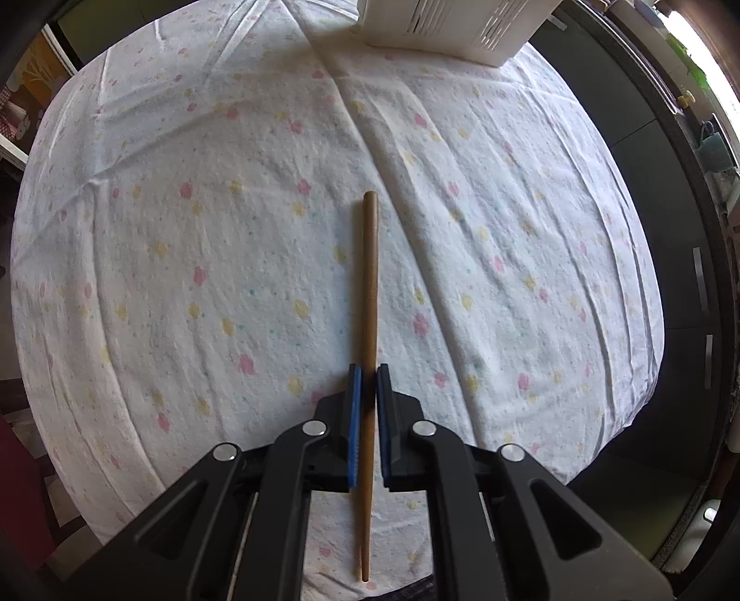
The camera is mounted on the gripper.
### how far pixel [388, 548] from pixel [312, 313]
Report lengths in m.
I get 0.149 m.

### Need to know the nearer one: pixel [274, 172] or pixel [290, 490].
Pixel [290, 490] is nearer.

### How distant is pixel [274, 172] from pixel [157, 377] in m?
They're about 0.124 m apart.

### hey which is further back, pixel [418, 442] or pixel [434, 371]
Pixel [434, 371], it's more distant.

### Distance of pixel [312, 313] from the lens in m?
It's 0.131 m away.

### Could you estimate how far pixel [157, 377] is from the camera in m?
Depth: 0.114 m.

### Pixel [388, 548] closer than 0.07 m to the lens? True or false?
False

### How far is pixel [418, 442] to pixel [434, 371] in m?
They're about 0.067 m apart.

